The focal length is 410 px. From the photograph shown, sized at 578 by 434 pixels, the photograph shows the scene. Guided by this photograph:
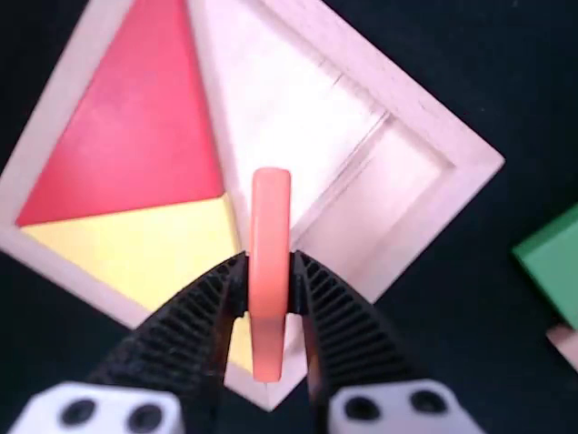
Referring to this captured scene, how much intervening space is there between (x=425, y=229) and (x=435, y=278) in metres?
0.02

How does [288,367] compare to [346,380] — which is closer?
[346,380]

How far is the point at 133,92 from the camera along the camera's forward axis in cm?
12.2

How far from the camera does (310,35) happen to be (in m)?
0.12

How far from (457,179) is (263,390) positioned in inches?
4.08

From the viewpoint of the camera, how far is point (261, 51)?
0.12 metres

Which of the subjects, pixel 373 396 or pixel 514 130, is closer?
pixel 373 396

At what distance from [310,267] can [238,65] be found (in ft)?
0.21

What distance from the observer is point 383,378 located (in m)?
0.08

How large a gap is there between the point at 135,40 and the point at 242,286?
76mm

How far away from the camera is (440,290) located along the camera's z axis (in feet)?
0.49

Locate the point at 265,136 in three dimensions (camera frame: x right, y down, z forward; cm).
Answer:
(-0.7, -2.6, 13.2)

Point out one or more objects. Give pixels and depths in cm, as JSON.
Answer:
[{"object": "red triangle", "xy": [134, 134], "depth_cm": 12.6}, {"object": "yellow triangle", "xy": [144, 252], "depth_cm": 14.0}]

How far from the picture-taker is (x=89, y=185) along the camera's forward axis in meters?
0.13

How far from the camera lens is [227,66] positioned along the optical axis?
0.12 m

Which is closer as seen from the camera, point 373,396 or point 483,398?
point 373,396

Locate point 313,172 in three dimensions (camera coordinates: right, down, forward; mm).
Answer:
(8, -15, 137)

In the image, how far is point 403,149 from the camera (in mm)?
134
